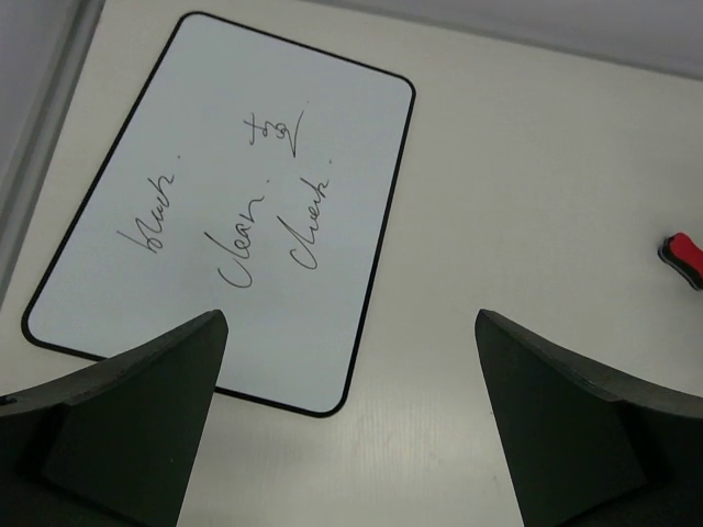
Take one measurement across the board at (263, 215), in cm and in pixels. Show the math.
Actual size: about 29.9 cm
Edges: (98, 173), (380, 246)
Size in pixels = sqrt((380 - 98)^2 + (246 - 173)^2) = 291 px
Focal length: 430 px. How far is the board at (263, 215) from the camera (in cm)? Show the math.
Distance = focal length * actual size / size in pixels = 430 * 29.9 / 291 = 44.2 cm
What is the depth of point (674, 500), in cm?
6.1
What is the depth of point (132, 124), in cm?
45.8
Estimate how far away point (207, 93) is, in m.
0.484
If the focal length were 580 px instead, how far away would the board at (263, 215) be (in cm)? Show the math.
Distance = focal length * actual size / size in pixels = 580 * 29.9 / 291 = 59.6 cm
